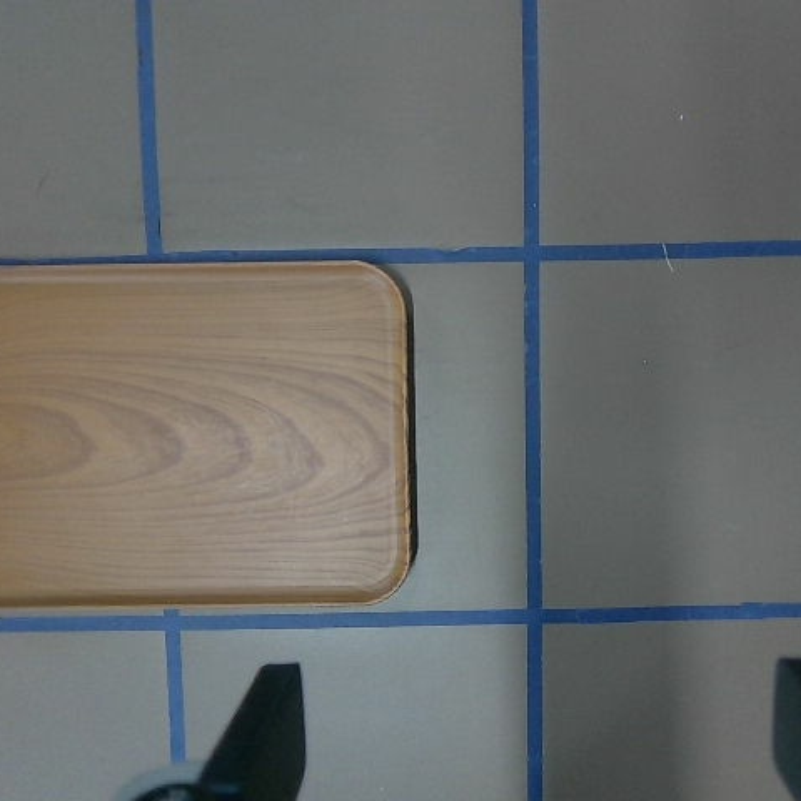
- How far away from the fingertips is the tray at <171, 434> in cm?
- 40.8 cm.
